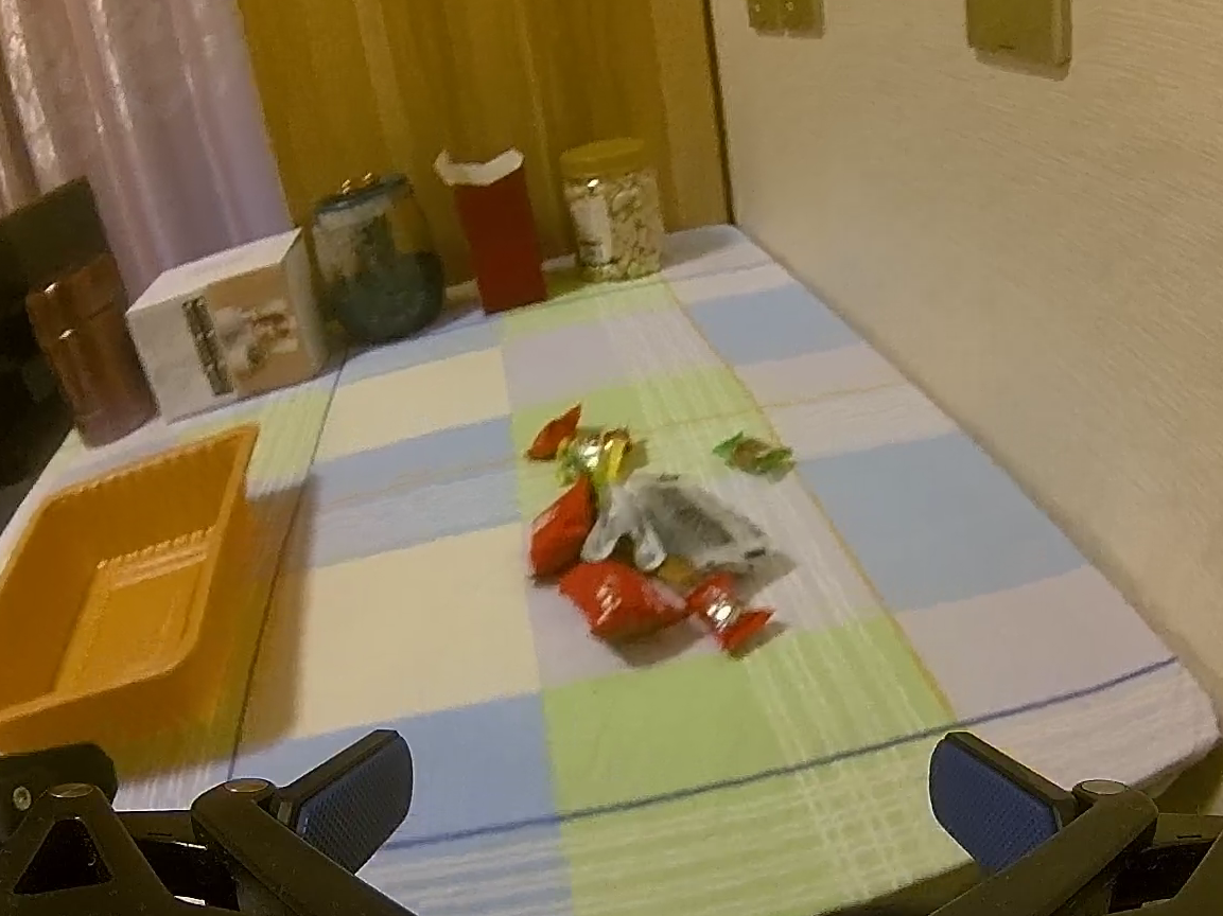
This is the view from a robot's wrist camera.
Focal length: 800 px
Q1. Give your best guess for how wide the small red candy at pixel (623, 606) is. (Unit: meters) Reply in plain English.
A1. Width-wise, the small red candy at pixel (623, 606) comes in at 0.038 m.

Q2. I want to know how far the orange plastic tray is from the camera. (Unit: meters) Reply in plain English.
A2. The camera sees the orange plastic tray at a depth of 0.463 m.

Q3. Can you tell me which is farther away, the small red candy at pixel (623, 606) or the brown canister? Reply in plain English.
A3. Comparing how far the small red candy at pixel (623, 606) and the brown canister are from the camera, the farther is the brown canister.

